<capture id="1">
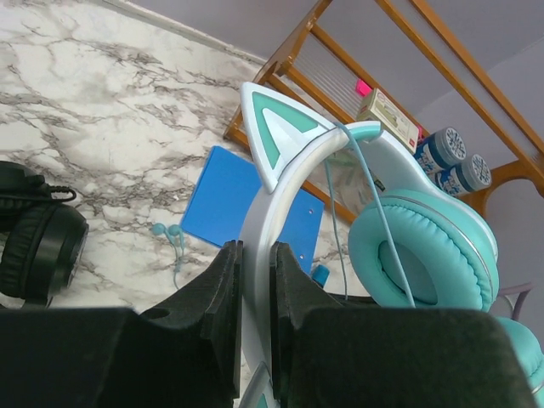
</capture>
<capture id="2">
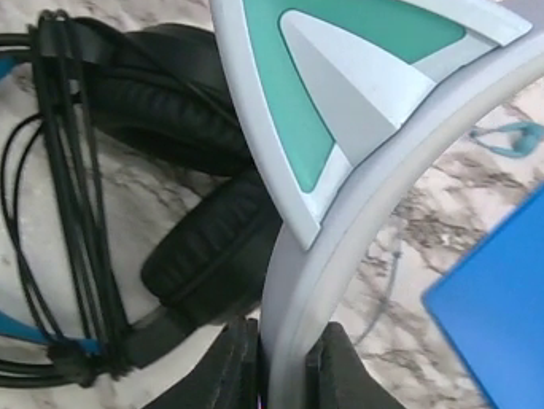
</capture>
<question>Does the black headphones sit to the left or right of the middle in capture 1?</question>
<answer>Left.</answer>
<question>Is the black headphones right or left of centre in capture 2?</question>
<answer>Left.</answer>
